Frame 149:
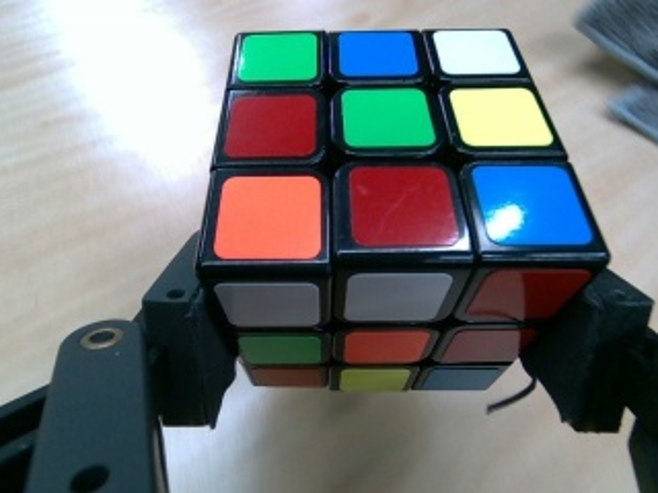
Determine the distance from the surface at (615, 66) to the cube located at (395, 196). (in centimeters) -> 25.0
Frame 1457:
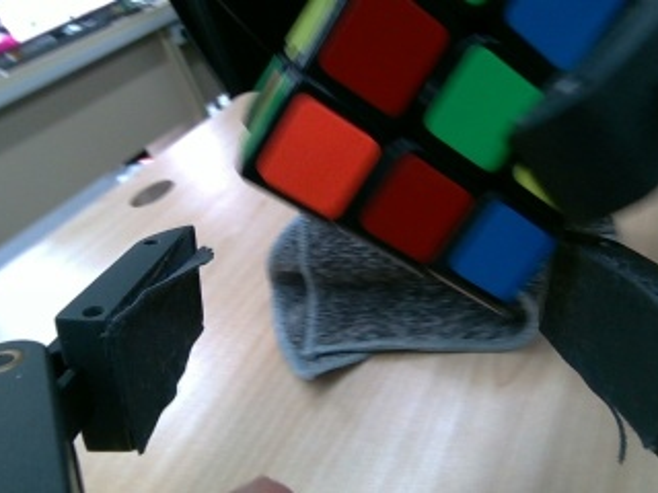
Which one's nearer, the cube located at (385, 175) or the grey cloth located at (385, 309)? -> cube
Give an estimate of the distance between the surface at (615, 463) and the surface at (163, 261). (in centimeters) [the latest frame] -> 16.1
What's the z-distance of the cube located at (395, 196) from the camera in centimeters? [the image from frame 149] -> 7.2
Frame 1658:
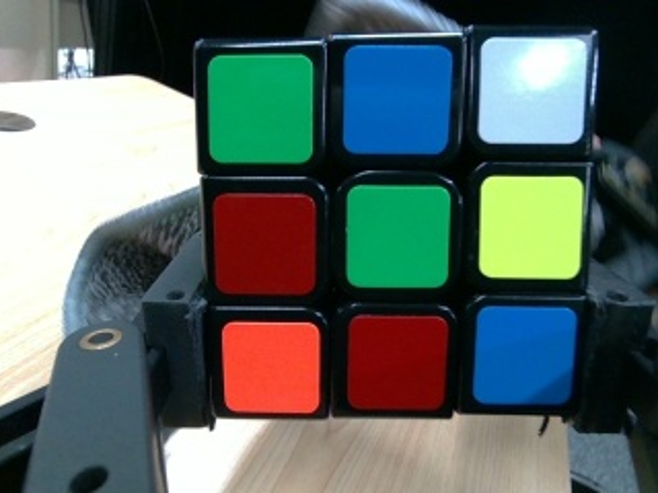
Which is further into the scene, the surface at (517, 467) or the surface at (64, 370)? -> surface at (517, 467)
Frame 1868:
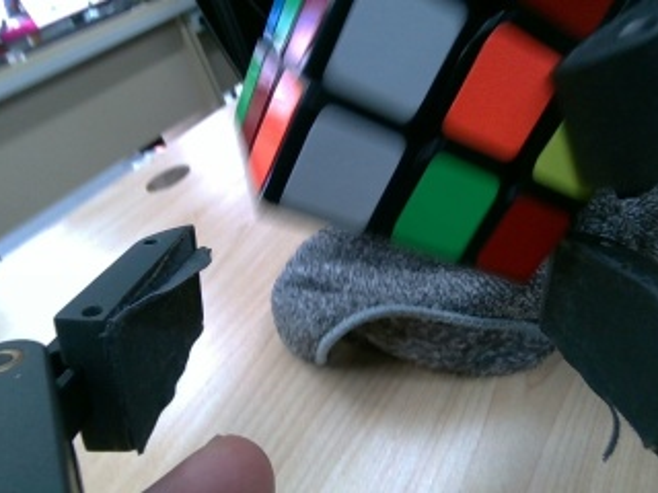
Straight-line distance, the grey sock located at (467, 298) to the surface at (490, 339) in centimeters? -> 2.2
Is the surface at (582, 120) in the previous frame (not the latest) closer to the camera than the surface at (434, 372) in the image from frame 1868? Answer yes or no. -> Yes.
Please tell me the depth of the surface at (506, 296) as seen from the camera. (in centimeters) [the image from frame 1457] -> 8.5
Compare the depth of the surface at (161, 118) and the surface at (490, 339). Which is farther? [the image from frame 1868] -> surface at (161, 118)
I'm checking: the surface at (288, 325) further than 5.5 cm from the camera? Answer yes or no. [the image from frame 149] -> Yes.
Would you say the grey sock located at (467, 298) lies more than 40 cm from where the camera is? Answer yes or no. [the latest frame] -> No.
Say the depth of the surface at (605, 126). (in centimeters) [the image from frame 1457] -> 5.6
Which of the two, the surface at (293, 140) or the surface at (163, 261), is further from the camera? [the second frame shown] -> surface at (163, 261)
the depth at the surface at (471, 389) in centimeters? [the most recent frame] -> 18.3
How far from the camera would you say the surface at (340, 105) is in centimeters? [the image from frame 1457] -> 7.5
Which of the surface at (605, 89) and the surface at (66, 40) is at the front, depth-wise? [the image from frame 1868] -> surface at (605, 89)
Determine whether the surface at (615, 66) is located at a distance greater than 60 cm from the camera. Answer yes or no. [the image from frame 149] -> No.
